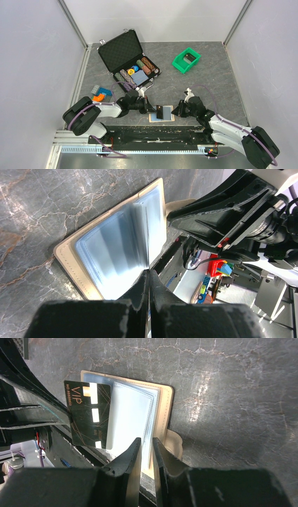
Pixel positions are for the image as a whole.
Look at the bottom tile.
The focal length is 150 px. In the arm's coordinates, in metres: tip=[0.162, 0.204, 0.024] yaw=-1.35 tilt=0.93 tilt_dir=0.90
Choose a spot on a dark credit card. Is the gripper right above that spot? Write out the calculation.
Dark credit card: at (89, 413)
Spot straight below the gripper: (157, 436)
Error right in the picture ≈ -0.074 m
Error up in the picture ≈ 0.021 m
Picture right, in the arm's axes = (cos(yaw), sin(yaw)) = (cos(-1.35), sin(-1.35)) = (0.219, -0.976)
Picture up, in the arm's axes = (-sin(yaw), cos(yaw)) = (0.976, 0.219)
Move = error right · picture right + error up · picture up = -0.074 · (0.219, -0.976) + 0.021 · (0.976, 0.219) = (0.004, 0.077) m
Goal = tip + move = (0.162, 0.204) + (0.004, 0.077) = (0.166, 0.281) m
Distance to move = √(0.004² + 0.077²) = 0.077 m
Lined up (within 0.02 m)? 0.077 ≥ 0.02, so no
